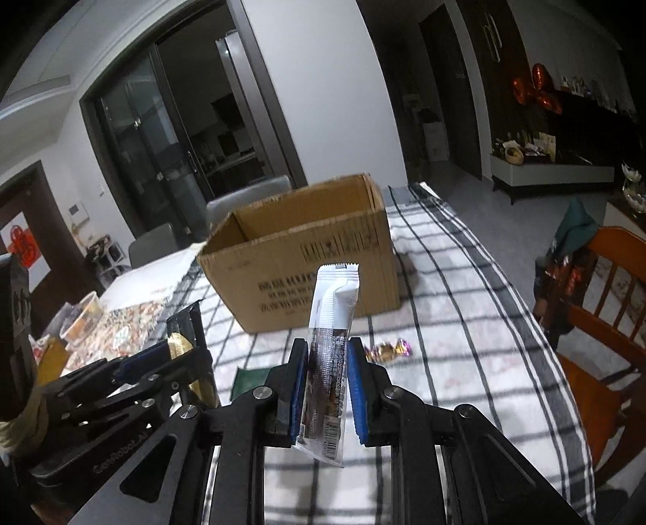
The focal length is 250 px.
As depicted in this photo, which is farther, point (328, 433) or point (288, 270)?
point (288, 270)

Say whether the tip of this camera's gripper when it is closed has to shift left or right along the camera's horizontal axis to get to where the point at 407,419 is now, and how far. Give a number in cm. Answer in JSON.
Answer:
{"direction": "right", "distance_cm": 2.4}

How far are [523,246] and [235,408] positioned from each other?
1859 millimetres

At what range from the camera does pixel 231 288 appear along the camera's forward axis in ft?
0.999

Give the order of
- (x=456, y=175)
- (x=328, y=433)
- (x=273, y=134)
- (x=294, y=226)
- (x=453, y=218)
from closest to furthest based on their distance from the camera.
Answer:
1. (x=328, y=433)
2. (x=294, y=226)
3. (x=453, y=218)
4. (x=273, y=134)
5. (x=456, y=175)

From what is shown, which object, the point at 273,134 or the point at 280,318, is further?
the point at 273,134

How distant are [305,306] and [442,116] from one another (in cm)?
356.5

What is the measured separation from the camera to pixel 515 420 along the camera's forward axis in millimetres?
161

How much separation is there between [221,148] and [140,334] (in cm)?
372.8

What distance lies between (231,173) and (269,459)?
3660mm

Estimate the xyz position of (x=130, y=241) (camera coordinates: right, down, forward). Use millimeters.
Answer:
(-1747, -325, 1688)

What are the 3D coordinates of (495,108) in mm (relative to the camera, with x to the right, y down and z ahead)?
(1549, -1555, 1484)

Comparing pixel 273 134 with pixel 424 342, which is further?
pixel 273 134

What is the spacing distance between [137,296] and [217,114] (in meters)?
3.416

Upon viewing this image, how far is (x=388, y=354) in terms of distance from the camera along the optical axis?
26.5 cm

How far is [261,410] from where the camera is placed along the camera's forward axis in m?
0.071

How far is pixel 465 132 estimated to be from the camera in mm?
2187

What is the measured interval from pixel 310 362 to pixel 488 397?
207 mm

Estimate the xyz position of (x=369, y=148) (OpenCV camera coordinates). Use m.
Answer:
(0.244, -0.739, 1.273)

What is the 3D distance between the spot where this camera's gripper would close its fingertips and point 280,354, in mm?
218

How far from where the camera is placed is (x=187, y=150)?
4.419ft

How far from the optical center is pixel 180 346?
0.152 m

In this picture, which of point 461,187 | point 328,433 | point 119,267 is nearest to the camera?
point 328,433

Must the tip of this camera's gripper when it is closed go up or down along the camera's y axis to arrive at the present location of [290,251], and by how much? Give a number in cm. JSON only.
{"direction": "up", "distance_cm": 6.5}

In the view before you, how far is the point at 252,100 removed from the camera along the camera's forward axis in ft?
4.042

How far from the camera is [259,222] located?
1.315ft

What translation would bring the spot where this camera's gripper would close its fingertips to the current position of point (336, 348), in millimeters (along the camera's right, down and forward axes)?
(3, -3, -15)
